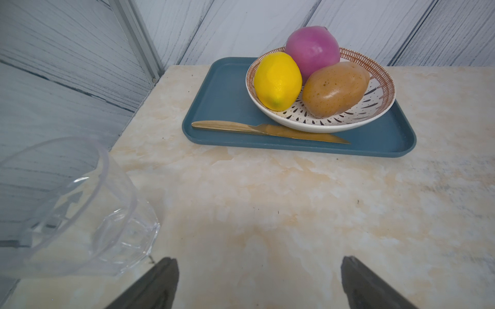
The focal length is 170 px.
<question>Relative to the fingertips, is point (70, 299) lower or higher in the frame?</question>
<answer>lower</answer>
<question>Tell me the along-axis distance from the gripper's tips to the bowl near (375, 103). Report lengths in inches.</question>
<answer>roughly 6.7 in</answer>
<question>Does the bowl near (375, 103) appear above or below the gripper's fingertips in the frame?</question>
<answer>above</answer>
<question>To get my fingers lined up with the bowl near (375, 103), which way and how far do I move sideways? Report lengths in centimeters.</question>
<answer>15.8 cm right</answer>
